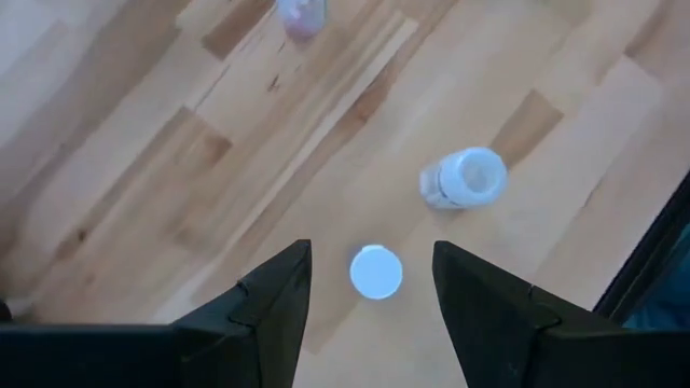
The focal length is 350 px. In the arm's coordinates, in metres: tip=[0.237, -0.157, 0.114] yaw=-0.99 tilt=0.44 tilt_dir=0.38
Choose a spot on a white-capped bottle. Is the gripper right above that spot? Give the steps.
White-capped bottle: at (376, 272)
Where the gripper would land: (344, 239)
Error right in the picture ≈ 0.013 m
Error up in the picture ≈ -0.015 m
Picture right, in the arm's axes = (cos(yaw), sin(yaw)) = (cos(-0.99), sin(-0.99)) = (0.549, -0.836)
Picture up, in the arm's axes = (-sin(yaw), cos(yaw)) = (0.836, 0.549)
Move = error right × picture right + error up × picture up = 0.013 × (0.549, -0.836) + (-0.015) × (0.836, 0.549) = (-0.005, -0.019) m
Goal = tip + move = (0.237, -0.157) + (-0.005, -0.019) = (0.232, -0.176) m
Distance to move = √((-0.005)² + (-0.019)²) = 0.01965 m
Lined up (within 0.02 m)? 0.01965 < 0.02, so yes
